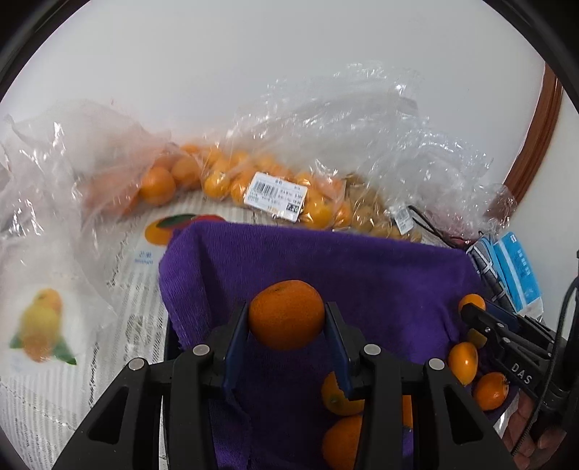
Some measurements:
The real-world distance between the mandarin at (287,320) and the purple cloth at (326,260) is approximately 9 centimetres.
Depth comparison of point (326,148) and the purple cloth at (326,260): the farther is point (326,148).
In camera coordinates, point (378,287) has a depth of 19 centimetres.
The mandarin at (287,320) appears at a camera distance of 10 centimetres.
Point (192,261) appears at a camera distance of 13 centimetres.
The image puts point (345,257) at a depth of 19 centimetres.
